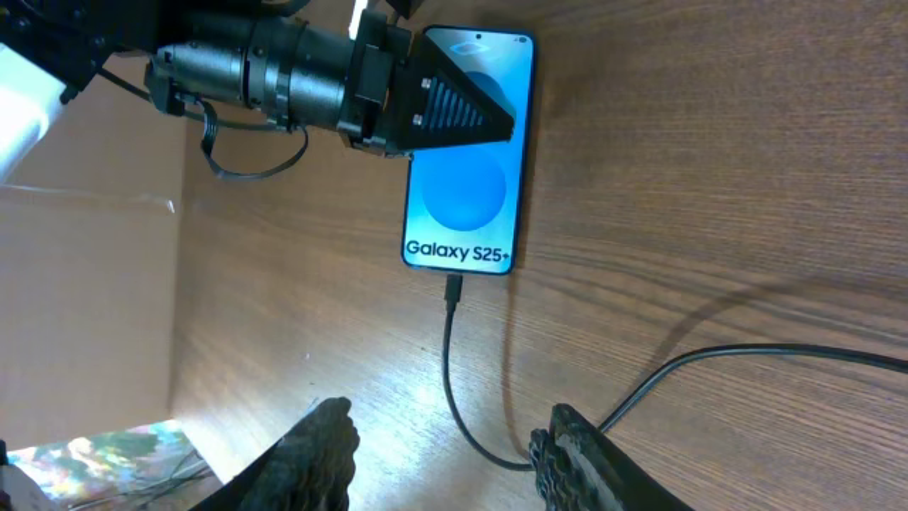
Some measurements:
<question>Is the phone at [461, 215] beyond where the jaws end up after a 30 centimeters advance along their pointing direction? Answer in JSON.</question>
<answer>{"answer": false}</answer>
